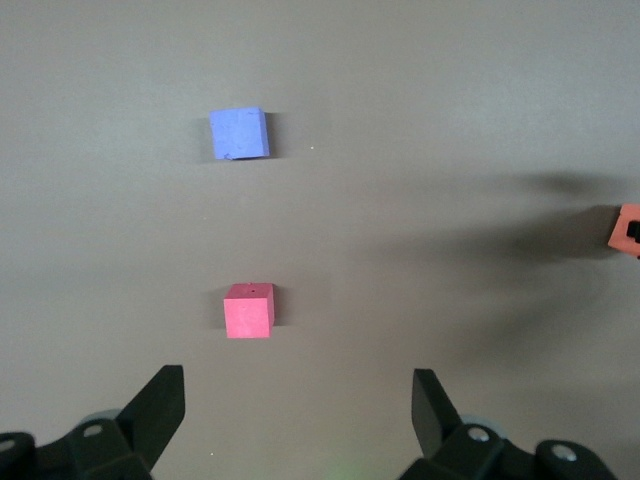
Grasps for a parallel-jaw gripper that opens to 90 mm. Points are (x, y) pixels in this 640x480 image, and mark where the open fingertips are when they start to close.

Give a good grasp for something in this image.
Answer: [[222, 309], [278, 308]]

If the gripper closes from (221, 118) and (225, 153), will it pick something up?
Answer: No

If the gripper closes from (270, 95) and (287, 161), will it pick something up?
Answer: No

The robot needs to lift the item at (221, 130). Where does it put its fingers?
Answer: [[211, 137], [273, 132]]

